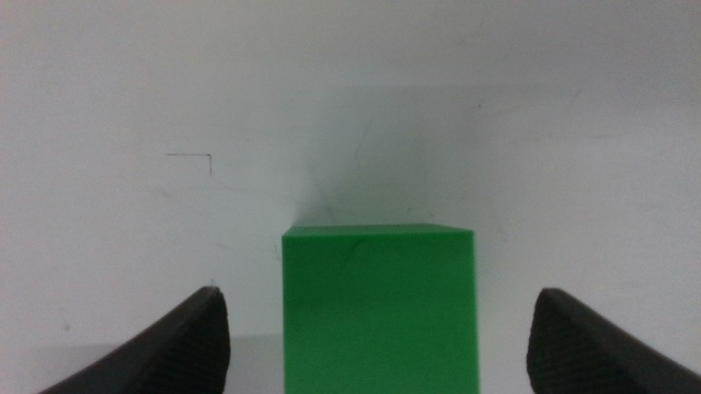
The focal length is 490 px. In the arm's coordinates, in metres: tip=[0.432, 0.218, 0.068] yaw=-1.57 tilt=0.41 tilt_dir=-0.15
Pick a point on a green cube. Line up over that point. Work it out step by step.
Green cube: at (381, 306)
Going straight down, the gripper lands at: (372, 317)
Gap right in the image ≈ 0.003 m
Gap up in the image ≈ 0.002 m
Image right, in the arm's axes = (cos(yaw), sin(yaw)) = (cos(-1.57), sin(-1.57)) = (0.001, -1.000)
Image up, in the arm's axes = (-sin(yaw), cos(yaw)) = (1.000, 0.001)
Move = gap right * image right + gap up * image up = 0.003 * (0.001, -1.000) + 0.002 * (1.000, 0.001) = (0.002, -0.003) m
New position = tip + move = (0.432, 0.218) + (0.002, -0.003) = (0.434, 0.215) m
Length of the move = sqrt(0.002^2 + (-0.003)^2) = 0.004 m
Lined up before the move (within 0.02 m)? 0.004 < 0.02, so yes
